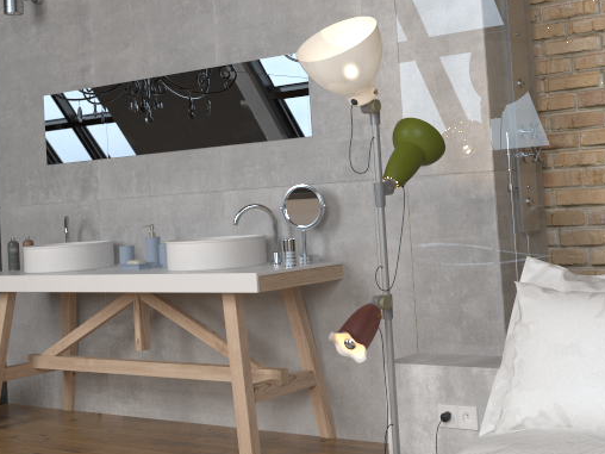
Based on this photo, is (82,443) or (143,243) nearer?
(82,443)

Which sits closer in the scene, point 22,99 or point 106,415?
point 106,415

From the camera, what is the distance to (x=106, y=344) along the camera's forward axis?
557cm

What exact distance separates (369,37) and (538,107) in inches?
25.0

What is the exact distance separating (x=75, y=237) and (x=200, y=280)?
157 cm

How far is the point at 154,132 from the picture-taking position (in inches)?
207

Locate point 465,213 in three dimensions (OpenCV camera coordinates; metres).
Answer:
(0.54, -0.04, 3.47)

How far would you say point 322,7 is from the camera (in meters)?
4.58

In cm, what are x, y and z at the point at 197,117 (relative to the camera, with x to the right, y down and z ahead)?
(-51, -53, 507)

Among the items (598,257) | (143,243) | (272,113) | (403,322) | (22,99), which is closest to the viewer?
(598,257)

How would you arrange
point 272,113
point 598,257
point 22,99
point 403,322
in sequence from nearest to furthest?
point 598,257, point 403,322, point 272,113, point 22,99

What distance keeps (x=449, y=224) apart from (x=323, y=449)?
1.39 metres

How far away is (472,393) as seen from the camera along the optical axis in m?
3.26

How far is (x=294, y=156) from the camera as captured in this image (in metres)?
4.72

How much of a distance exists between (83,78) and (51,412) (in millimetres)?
1775

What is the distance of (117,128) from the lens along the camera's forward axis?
5430 mm

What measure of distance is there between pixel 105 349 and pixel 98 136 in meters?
1.10

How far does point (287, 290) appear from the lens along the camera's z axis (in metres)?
4.67

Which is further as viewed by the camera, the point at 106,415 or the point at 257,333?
the point at 106,415

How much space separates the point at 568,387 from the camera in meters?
2.59

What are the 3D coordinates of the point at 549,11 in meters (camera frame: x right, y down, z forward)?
(0.77, -0.67, 3.23)

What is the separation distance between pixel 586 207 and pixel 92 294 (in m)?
3.15

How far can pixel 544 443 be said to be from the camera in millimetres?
2480
